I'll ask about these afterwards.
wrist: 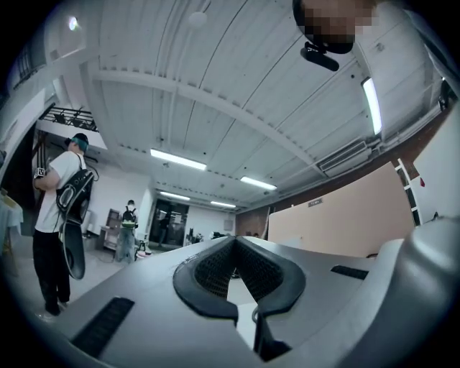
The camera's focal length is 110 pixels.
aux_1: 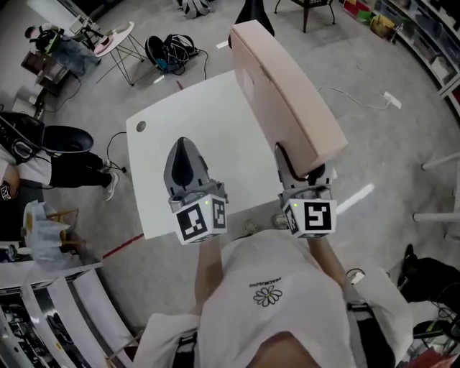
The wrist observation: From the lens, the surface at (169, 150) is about 218 cm away.
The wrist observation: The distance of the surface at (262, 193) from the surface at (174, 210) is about 393 cm.
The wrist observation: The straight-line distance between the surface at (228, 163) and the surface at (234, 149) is 51 cm.
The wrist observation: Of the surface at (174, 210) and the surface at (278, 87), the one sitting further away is the surface at (174, 210).
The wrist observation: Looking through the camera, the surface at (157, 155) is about 190 cm away.
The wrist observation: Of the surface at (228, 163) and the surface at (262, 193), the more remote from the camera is the surface at (262, 193).
